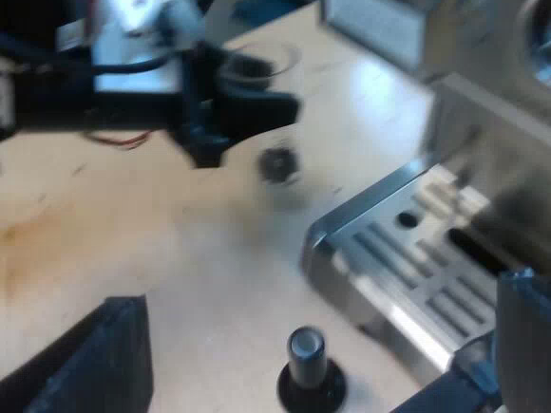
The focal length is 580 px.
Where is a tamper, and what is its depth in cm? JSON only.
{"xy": [309, 375], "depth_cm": 38.3}
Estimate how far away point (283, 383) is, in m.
0.418
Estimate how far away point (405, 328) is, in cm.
39.8
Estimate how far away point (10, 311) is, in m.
0.488
